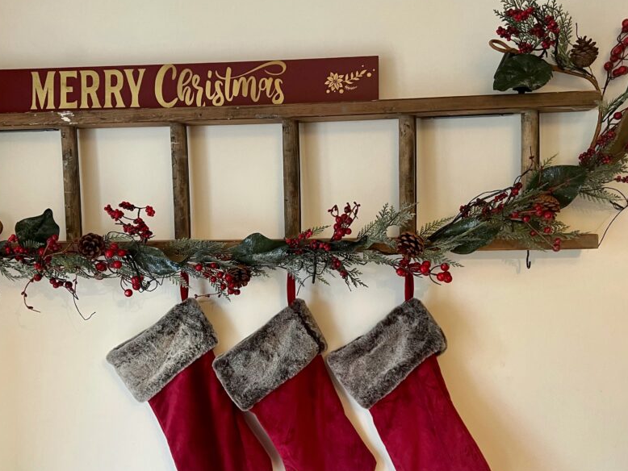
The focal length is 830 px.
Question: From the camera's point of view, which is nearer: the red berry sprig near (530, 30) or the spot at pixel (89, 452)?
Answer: the red berry sprig near (530, 30)

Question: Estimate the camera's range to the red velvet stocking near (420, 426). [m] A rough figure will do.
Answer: around 1.69 m

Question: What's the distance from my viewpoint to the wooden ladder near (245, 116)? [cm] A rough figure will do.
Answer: around 166 cm

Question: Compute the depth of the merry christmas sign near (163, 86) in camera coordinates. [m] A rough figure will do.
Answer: around 1.69 m

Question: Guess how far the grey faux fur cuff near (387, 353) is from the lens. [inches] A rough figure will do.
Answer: around 67 in

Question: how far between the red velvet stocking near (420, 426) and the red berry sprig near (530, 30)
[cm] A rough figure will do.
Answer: around 81 cm

